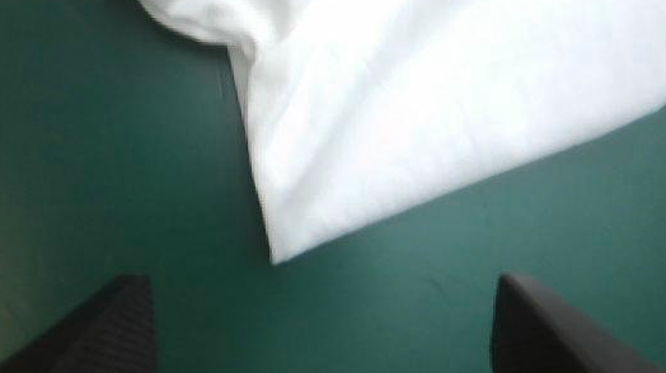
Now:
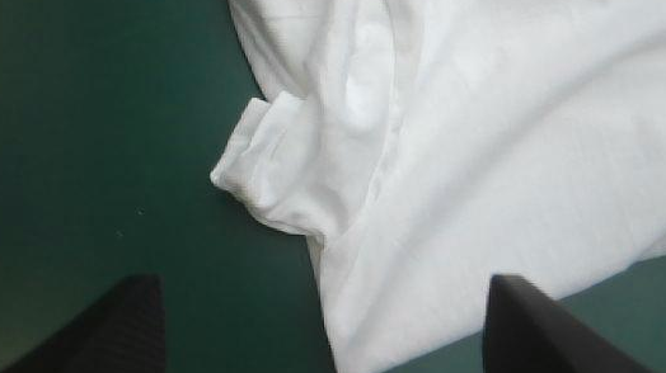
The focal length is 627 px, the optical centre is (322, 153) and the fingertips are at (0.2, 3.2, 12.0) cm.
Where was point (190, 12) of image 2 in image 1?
out of view
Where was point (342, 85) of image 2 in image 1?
out of view
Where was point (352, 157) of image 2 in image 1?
out of view
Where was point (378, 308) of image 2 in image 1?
[327, 153]
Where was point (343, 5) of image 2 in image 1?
out of view
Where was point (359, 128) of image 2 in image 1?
out of view
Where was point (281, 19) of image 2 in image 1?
out of view
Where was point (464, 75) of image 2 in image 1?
out of view
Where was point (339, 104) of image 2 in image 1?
out of view
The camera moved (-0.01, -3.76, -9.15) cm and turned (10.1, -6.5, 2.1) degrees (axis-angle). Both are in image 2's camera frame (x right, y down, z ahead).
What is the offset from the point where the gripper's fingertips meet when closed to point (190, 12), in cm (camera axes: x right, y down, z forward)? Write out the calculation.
In image 1: out of view, so can't triangulate
Depth by eye: about 32.1 cm
Right of the camera = (x - centre x) * depth / focal length = (190 - 322) * 32.1 / 627 = -6.8 cm
Down from the camera = (y - centre y) * depth / focal length = (12 - 153) * 32.1 / 627 = -7.2 cm
From the fingertips = (right, down, depth) - fingertips = (-6.8, -7.2, 32.1) - (0.2, 3.2, 12.0) = (-7.0, -10.4, 20.1) cm
If I closed now, would that point be between the fingertips? no
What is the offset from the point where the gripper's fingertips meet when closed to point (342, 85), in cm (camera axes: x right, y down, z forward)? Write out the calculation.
In image 1: out of view, so can't triangulate
Depth by eye: about 29.1 cm
Right of the camera = (x - centre x) * depth / focal length = (342 - 322) * 29.1 / 627 = 0.9 cm
Down from the camera = (y - centre y) * depth / focal length = (85 - 153) * 29.1 / 627 = -3.2 cm
From the fingertips = (right, down, depth) - fingertips = (0.9, -3.2, 29.1) - (0.2, 3.2, 12.0) = (0.7, -6.4, 17.1) cm
If I closed now, would that point be between the fingertips? no
